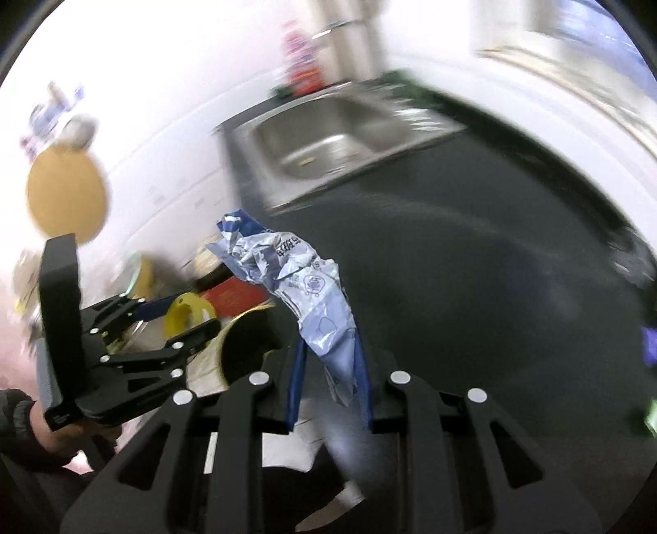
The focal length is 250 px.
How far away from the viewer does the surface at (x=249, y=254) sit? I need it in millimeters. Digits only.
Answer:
130
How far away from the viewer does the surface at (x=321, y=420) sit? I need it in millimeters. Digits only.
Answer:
211
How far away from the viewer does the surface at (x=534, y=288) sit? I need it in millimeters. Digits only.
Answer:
221
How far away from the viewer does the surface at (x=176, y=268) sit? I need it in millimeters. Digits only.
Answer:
1131
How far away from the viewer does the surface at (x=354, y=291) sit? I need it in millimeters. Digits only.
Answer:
278
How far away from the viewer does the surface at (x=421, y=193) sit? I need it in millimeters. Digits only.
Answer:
333
